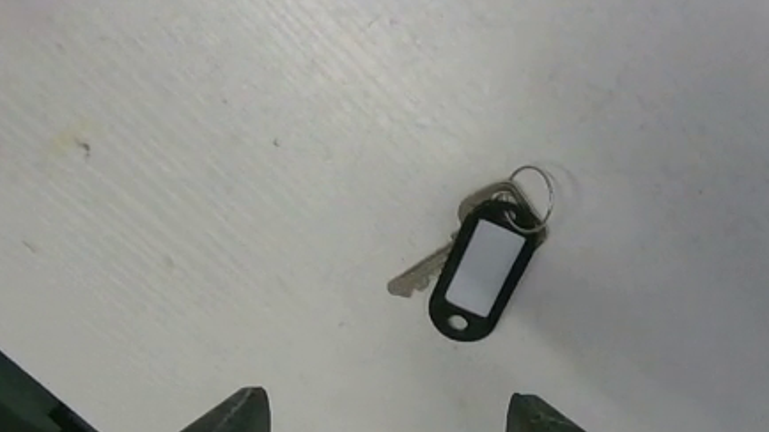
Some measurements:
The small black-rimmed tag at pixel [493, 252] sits 20.4 centimeters from the camera.
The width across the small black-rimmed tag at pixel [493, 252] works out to 2.1 centimeters.
